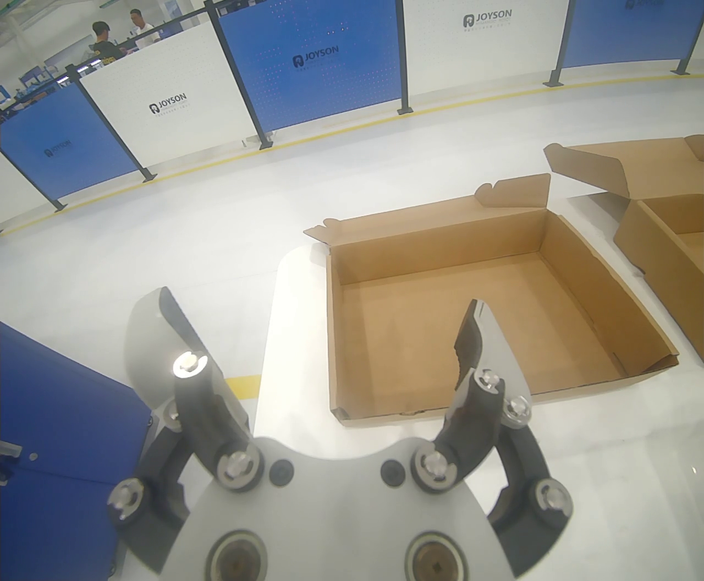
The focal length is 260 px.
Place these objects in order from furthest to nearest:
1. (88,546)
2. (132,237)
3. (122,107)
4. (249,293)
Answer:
1. (122,107)
2. (132,237)
3. (249,293)
4. (88,546)

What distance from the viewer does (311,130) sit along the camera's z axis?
2.863 metres

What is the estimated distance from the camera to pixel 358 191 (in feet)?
6.291

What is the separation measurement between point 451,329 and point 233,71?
305.6cm

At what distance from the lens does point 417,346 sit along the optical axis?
13.01 inches

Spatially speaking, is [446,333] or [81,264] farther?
[81,264]

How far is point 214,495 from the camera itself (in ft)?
0.182

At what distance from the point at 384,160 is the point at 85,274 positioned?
2.588m

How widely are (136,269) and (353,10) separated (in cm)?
267.3

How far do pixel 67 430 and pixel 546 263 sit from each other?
1366 mm

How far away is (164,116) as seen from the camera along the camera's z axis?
2.543 metres

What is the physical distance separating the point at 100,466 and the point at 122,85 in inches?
125.26

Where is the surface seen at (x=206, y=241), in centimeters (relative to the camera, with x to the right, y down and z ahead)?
(-99.9, -35.9, 192.2)

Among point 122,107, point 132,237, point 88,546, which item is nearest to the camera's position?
point 88,546

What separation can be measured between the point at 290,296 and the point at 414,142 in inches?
90.41

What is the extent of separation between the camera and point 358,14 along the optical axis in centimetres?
201.1

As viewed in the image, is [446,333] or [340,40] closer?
[446,333]

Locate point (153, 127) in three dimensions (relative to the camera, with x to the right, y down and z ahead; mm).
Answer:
(-1972, -1703, 2613)

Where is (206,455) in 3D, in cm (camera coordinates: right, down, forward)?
(-3.4, 4.2, 6.5)

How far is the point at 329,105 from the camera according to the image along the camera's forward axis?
8.541 ft

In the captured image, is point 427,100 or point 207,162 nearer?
point 427,100

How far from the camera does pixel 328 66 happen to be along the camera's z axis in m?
2.319

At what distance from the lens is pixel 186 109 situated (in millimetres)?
2513
